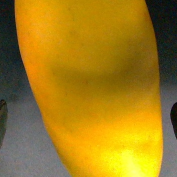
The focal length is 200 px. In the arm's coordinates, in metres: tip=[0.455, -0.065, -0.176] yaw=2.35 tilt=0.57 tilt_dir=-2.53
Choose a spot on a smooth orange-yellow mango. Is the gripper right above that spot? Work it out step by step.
Smooth orange-yellow mango: at (87, 66)
Where the gripper would land: (88, 108)
Offset right in the picture ~ -0.007 m
Offset up in the picture ~ 0.020 m
Picture right, in the arm's axes = (cos(yaw), sin(yaw)) = (cos(2.35), sin(2.35)) = (-0.703, 0.711)
Picture up, in the arm's axes = (-sin(yaw), cos(yaw)) = (-0.711, -0.703)
Move = offset right * picture right + offset up * picture up = -0.007 * (-0.703, 0.711) + 0.020 * (-0.711, -0.703) = (-0.009, -0.019) m
Goal = tip + move = (0.455, -0.065) + (-0.009, -0.019) = (0.446, -0.084) m
Distance to move = sqrt((-0.009)**2 + (-0.019)**2) = 0.021 m
Lined up (within 0.02 m)? 0.021 >= 0.02, so no
